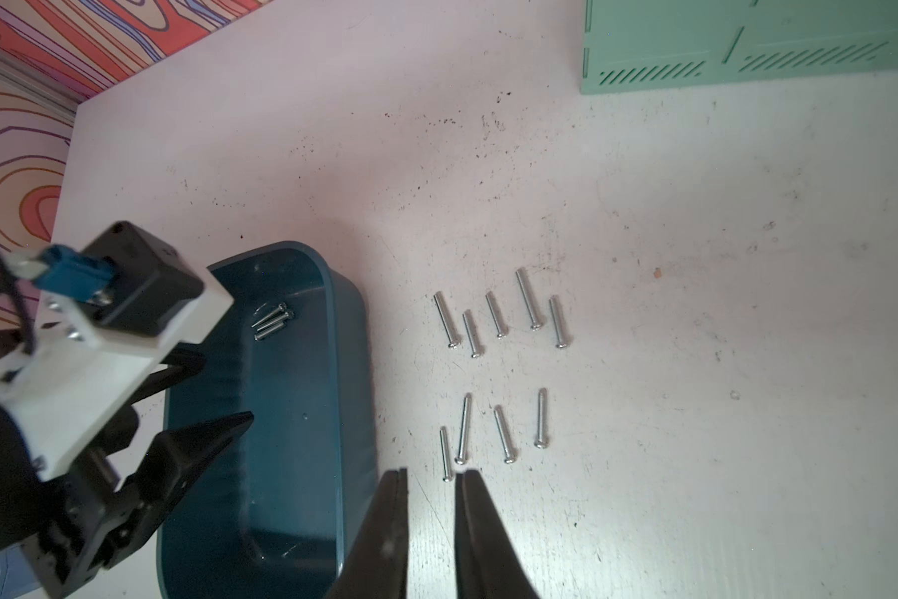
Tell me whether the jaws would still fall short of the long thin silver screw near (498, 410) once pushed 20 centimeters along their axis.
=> No.
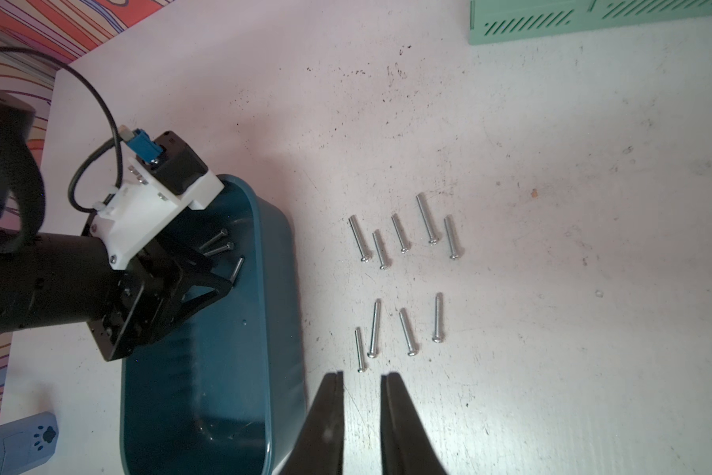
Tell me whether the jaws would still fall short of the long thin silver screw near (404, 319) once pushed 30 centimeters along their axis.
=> No.
